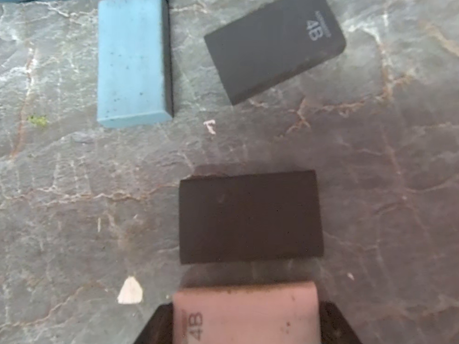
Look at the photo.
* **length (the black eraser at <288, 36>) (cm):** 4.3
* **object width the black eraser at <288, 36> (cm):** 2.5
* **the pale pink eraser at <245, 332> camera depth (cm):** 8.9
